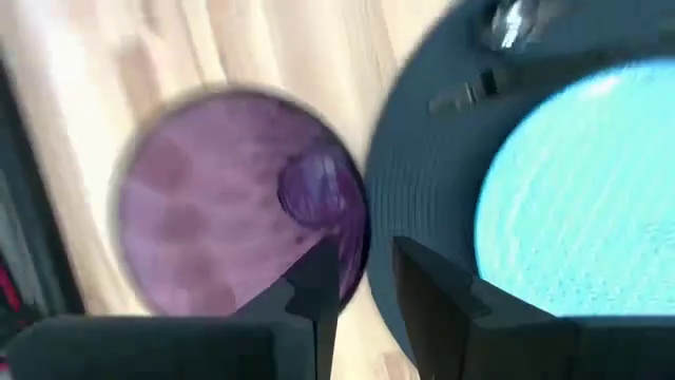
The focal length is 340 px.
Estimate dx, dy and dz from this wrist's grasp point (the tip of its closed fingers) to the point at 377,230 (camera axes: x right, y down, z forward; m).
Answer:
(0.017, 0.008, 0.142)

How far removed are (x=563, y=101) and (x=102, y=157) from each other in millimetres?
346

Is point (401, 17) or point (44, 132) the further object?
point (44, 132)

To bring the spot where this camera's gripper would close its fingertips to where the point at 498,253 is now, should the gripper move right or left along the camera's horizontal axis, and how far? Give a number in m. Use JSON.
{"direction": "right", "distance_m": 0.093}

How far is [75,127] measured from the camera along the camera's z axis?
0.281 m

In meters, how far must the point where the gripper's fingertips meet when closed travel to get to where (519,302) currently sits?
0.051

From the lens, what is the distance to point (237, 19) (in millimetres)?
261

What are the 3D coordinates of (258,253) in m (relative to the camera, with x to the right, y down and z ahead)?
(-0.063, 0.047, 0.265)

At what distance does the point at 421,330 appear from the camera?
8.3cm

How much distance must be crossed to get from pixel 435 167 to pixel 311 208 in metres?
0.095

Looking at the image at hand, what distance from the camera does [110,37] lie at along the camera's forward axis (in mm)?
274

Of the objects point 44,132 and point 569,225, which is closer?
point 569,225

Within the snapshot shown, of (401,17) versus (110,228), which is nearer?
(401,17)

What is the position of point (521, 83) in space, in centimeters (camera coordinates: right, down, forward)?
(12.3, -7.4, 23.0)

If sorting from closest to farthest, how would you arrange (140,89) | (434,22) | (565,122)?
(565,122), (434,22), (140,89)

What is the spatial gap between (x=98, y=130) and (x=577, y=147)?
1.166ft

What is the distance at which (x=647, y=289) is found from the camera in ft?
0.721

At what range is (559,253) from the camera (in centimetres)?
22.3

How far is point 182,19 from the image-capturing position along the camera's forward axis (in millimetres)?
266

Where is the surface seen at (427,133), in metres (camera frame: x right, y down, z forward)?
(0.062, -0.043, 0.243)

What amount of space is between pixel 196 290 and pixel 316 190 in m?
0.127

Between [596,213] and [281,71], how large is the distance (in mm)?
239

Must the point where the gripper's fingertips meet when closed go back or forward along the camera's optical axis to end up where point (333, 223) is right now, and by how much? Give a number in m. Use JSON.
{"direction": "forward", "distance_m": 0.146}

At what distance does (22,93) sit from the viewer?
285 millimetres

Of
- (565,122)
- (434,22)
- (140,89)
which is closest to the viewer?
(565,122)

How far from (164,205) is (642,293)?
0.346m

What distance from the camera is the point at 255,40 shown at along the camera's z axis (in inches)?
10.24
